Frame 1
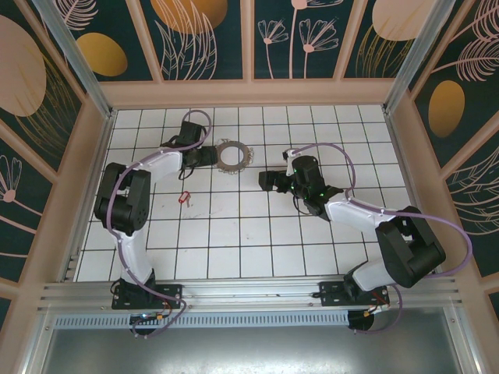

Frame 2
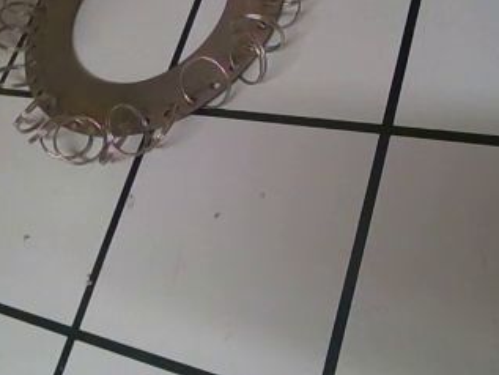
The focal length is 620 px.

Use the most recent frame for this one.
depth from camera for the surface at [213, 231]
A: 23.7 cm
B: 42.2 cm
A: 23.7 cm
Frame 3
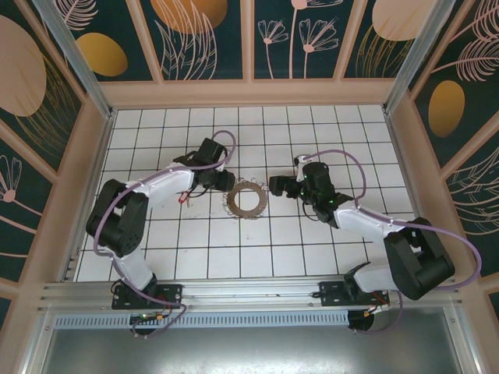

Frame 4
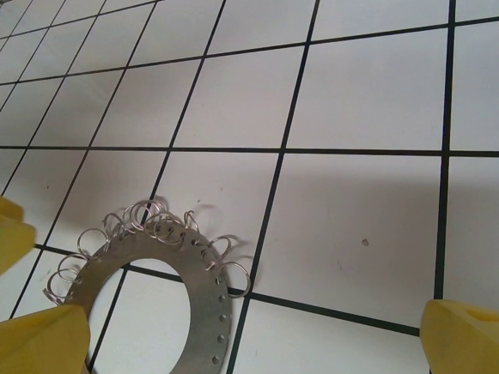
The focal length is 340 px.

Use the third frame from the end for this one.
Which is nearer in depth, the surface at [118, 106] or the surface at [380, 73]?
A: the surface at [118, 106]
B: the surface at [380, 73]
B: the surface at [380, 73]
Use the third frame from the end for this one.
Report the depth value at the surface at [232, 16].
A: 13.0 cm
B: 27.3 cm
B: 27.3 cm
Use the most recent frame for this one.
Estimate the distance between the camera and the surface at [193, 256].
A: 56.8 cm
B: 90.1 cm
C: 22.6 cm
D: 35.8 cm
C: 22.6 cm
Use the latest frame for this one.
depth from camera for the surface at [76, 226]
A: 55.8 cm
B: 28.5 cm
B: 28.5 cm
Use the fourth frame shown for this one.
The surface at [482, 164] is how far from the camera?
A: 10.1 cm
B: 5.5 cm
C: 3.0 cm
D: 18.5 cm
D: 18.5 cm
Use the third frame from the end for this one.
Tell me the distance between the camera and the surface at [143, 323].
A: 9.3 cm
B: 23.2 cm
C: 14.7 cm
B: 23.2 cm
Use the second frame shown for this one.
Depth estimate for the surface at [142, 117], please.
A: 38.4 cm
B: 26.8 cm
B: 26.8 cm
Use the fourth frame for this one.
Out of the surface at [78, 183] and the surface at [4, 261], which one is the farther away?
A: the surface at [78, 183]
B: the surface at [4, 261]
A: the surface at [78, 183]
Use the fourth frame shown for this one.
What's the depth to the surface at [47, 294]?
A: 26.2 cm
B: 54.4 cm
A: 26.2 cm
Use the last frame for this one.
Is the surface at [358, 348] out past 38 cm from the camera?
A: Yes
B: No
B: No
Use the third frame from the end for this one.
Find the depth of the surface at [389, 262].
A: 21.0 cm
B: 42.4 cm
A: 21.0 cm
